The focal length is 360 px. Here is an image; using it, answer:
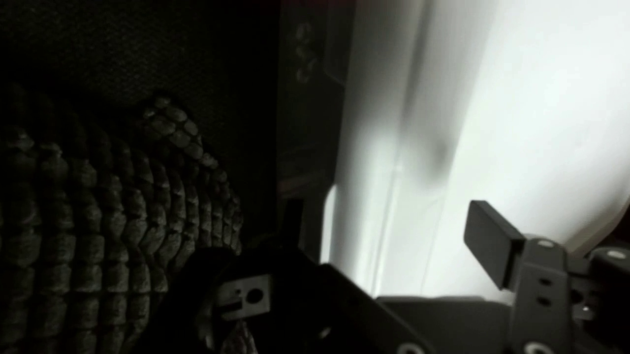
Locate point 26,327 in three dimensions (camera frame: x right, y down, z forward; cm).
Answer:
(-9.3, 4.8, 11.6)

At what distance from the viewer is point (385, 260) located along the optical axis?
0.17 metres

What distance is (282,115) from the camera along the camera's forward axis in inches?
10.36

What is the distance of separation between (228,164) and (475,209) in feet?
0.56

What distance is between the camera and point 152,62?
0.666 ft

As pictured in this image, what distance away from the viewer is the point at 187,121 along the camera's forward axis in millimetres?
223

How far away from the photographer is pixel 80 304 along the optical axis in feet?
0.42

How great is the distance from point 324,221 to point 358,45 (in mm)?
75

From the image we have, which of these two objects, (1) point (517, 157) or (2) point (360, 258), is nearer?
(2) point (360, 258)

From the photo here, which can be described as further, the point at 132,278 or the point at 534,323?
the point at 132,278

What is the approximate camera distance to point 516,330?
74 mm

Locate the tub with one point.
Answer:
(305, 118)

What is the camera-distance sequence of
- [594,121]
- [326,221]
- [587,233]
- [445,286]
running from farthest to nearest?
[587,233] > [594,121] > [445,286] > [326,221]

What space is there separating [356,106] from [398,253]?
0.08m

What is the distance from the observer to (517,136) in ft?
0.72

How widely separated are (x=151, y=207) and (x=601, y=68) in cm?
31.5

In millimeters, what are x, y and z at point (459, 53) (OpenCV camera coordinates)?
(57, -51, 147)

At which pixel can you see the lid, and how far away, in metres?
(536, 122), 0.230 metres

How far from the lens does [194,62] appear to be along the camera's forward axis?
0.713 feet
